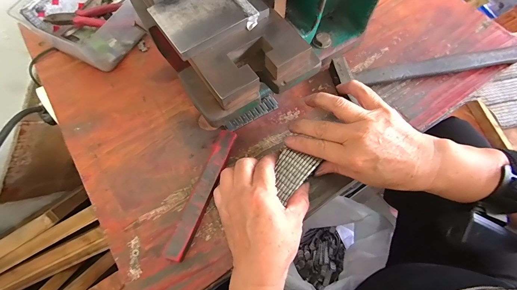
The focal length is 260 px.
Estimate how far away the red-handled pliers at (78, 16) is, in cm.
37.3
